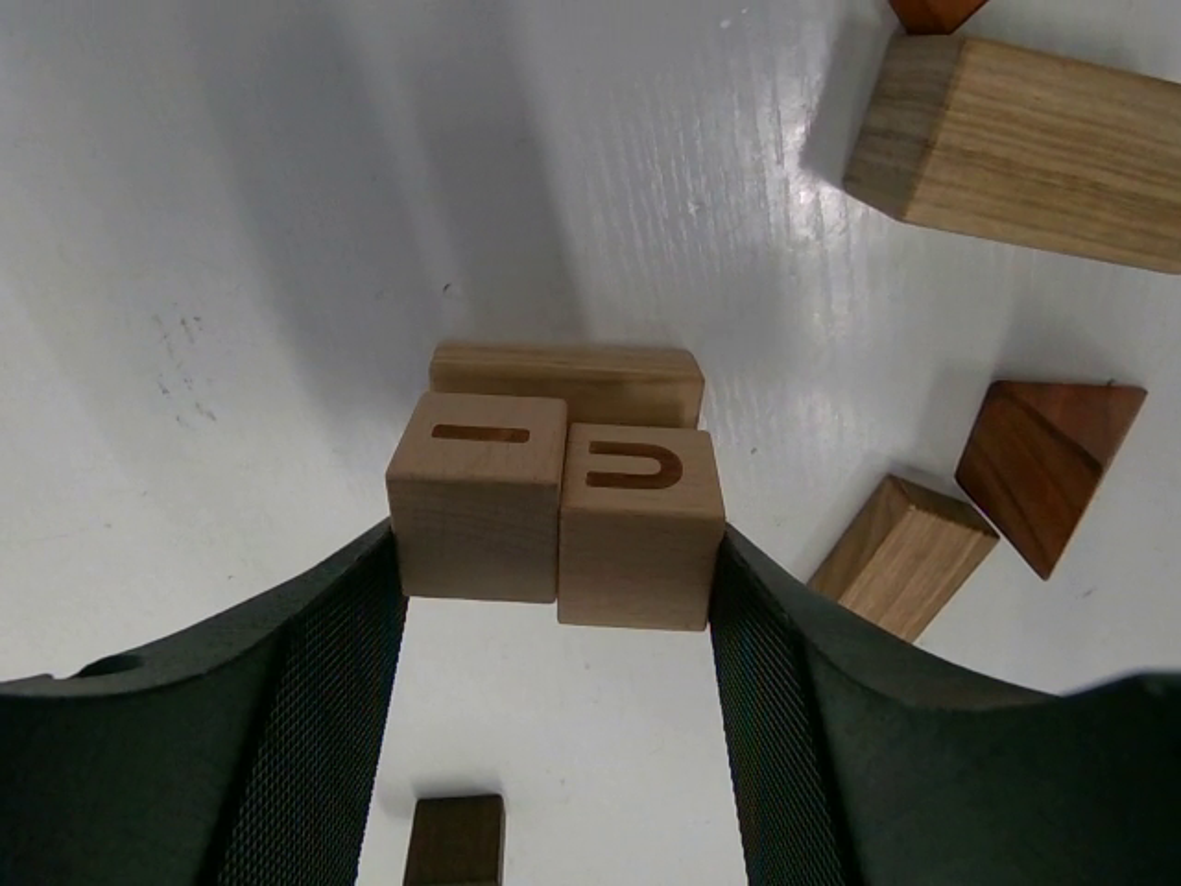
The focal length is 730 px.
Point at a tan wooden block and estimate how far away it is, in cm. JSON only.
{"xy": [473, 478], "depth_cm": 12.7}
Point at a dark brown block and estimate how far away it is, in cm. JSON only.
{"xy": [1043, 443], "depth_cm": 15.7}
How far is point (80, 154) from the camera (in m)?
0.14
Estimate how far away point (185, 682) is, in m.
0.07
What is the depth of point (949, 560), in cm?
18.6
